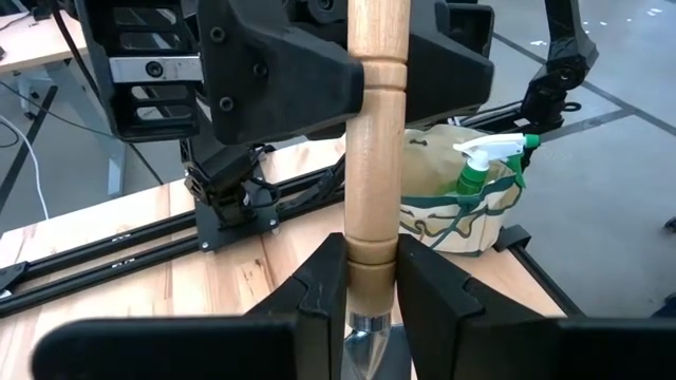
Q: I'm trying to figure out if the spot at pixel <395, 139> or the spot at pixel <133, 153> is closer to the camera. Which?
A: the spot at pixel <395, 139>
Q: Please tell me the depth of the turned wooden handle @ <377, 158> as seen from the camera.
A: 9.4 centimeters
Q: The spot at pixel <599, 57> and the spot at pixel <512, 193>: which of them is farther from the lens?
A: the spot at pixel <599, 57>
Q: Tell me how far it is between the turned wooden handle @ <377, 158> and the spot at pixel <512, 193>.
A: 38.3 centimeters
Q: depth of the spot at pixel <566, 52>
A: 56.7 centimeters
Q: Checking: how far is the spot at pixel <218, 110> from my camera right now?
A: 13.2 centimeters
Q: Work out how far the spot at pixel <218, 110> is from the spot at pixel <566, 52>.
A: 64.1 centimeters
